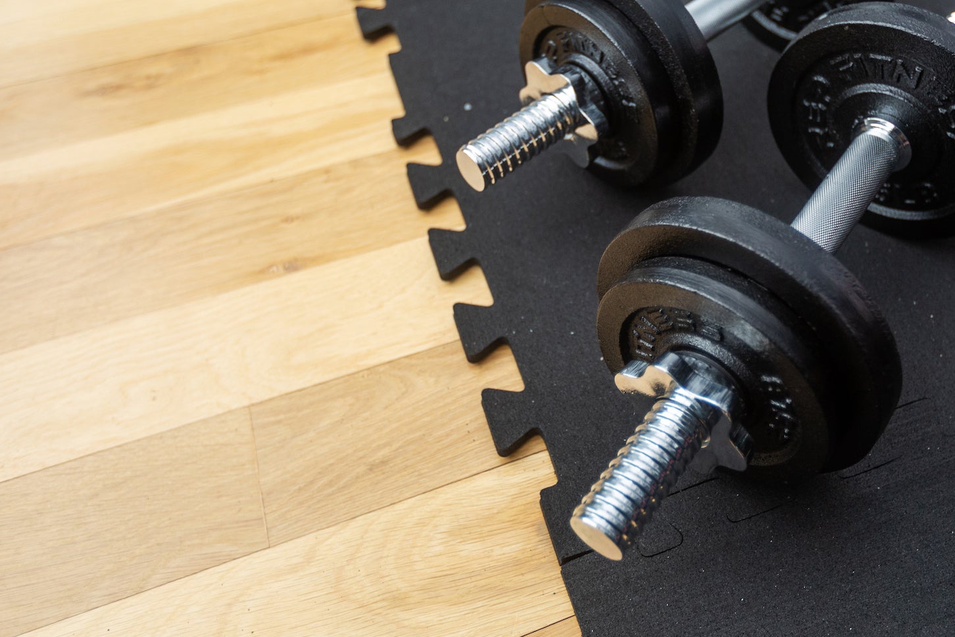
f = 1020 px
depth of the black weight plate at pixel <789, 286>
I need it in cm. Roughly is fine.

44 centimeters.

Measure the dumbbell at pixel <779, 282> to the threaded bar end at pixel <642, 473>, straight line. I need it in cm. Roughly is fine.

10 centimeters.

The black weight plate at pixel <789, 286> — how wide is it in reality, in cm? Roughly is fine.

13 centimeters.

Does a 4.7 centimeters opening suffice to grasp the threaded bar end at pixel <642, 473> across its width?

Yes.

